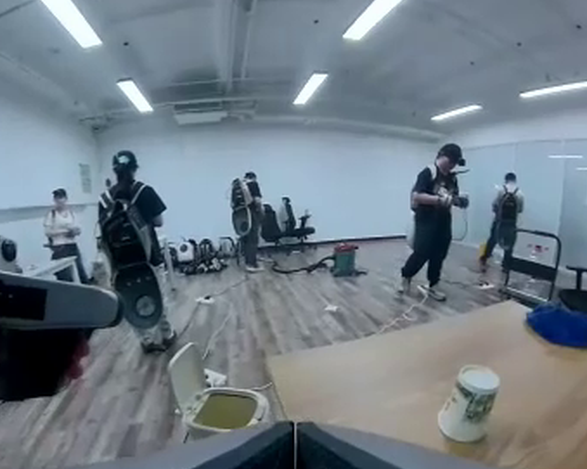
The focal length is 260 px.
> Which object lies further away from the lens, point [85, 459] or point [59, 163]?
a: point [59, 163]
b: point [85, 459]
a: point [59, 163]
> If you measured from the camera, would point [456, 431] or the cream plastic trash bin near [220, 411] be closer?
a: point [456, 431]
b: the cream plastic trash bin near [220, 411]
a: point [456, 431]
> If I drew a straight line from point [85, 459] to the cream plastic trash bin near [220, 411], how long would it be?
a: 0.41 meters
b: 0.86 meters
b: 0.86 meters
> Could you tell me how far apart point [111, 367] and point [295, 75] really are?
a: 5.42 meters
b: 2.79 meters
c: 1.43 meters
d: 10.52 meters
a: 5.42 meters
> At what distance from the camera does point [295, 75] appear?
a: 37.68 meters
b: 9.66 meters
c: 4.89 meters
d: 19.08 meters
c: 4.89 meters
> what is distance of point [111, 367] to the camera
a: 0.55 meters
b: 1.63 meters
c: 0.94 meters
d: 0.32 meters
b: 1.63 meters
> What's the distance to point [274, 71] from the camera position?
a: 0.97 meters
b: 4.70 meters
c: 2.14 meters
b: 4.70 meters
